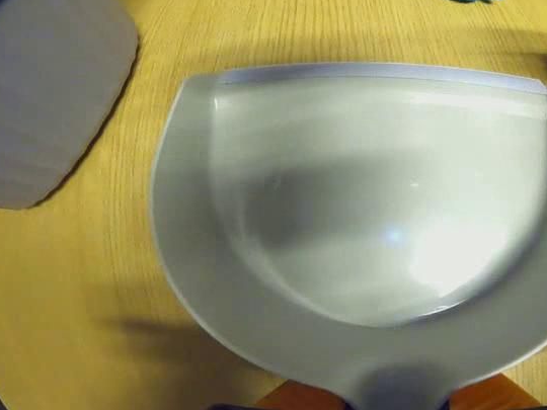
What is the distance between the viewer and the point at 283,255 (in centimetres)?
13.2

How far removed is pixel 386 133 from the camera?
0.416ft

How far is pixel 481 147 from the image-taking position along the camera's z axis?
11.5 centimetres

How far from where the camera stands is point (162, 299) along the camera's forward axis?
5.93 inches

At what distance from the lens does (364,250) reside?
0.124m

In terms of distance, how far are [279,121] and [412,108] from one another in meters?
0.058

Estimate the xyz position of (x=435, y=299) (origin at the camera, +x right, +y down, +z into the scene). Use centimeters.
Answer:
(6.2, 4.3, 11.0)

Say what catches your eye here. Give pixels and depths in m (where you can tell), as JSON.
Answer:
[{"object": "grey dustpan", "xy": [384, 194], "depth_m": 0.125}, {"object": "white ribbed bin", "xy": [19, 103]}]

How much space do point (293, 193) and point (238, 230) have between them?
2.9 cm

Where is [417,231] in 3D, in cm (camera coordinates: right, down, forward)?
(5.7, 1.2, 11.9)

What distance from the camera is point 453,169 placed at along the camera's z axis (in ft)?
0.387

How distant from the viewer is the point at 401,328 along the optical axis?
0.108 metres

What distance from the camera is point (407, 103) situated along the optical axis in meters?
0.124

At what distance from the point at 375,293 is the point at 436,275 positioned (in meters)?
0.026
